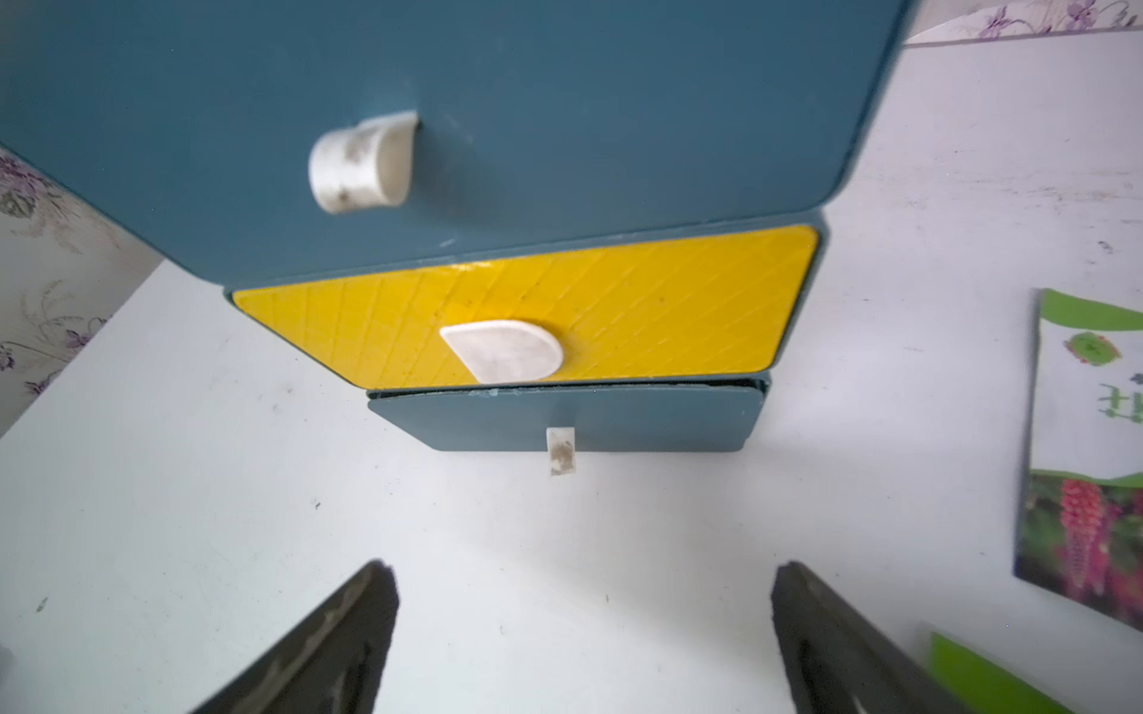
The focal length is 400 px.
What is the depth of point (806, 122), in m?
0.074
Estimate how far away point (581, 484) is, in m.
0.226
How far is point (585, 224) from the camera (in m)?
0.097
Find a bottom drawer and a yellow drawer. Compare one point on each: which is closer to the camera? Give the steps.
Bottom drawer: pixel (649, 415), depth ≈ 18.1 cm
Yellow drawer: pixel (664, 308), depth ≈ 12.1 cm
Depths: 12.1 < 18.1
Answer: yellow drawer
